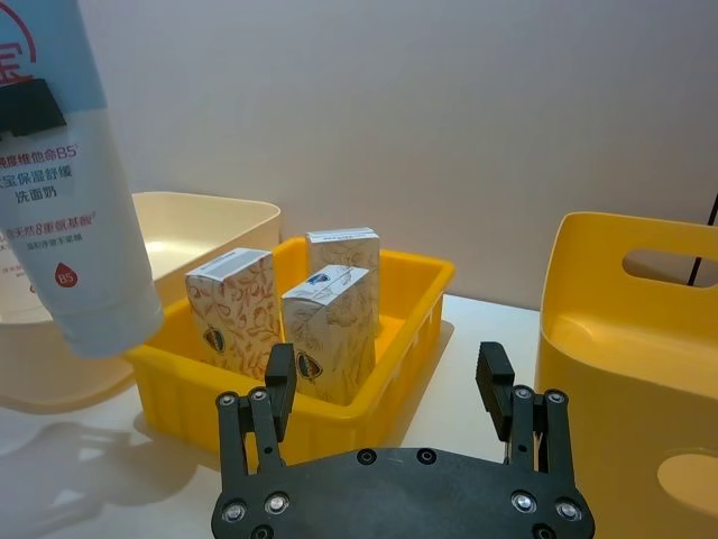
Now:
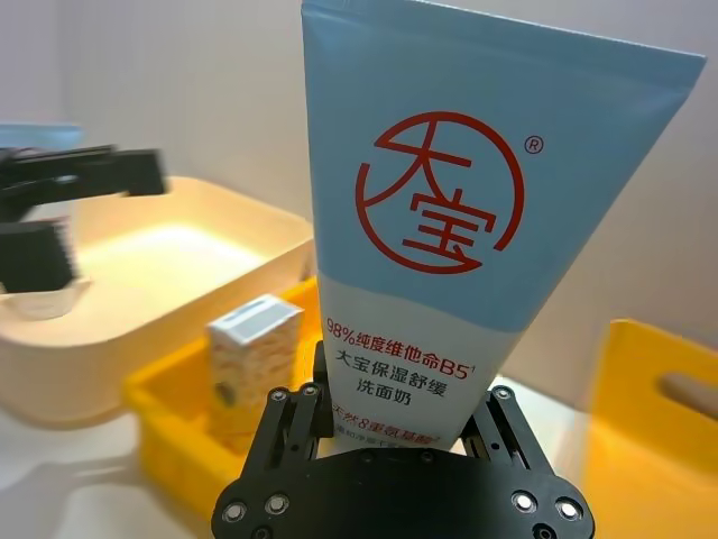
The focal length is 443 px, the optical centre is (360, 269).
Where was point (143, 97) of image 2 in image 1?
hidden
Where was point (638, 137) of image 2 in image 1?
moved
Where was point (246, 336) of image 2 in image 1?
[221, 276]
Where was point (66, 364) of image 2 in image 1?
[57, 339]
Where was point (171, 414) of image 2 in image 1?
[162, 353]
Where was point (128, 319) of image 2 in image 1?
hidden
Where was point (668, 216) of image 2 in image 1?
[591, 106]
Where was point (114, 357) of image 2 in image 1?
hidden
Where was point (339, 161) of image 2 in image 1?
moved
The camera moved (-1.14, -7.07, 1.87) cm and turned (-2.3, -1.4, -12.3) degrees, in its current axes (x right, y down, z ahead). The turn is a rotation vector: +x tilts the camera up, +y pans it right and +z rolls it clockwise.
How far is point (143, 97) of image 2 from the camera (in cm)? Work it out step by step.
In image 1: hidden, so can't triangulate
Depth ≈ 64.1 cm
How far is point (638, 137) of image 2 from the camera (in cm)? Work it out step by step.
In image 1: it moved, so can't triangulate
Depth ≈ 8.4 cm
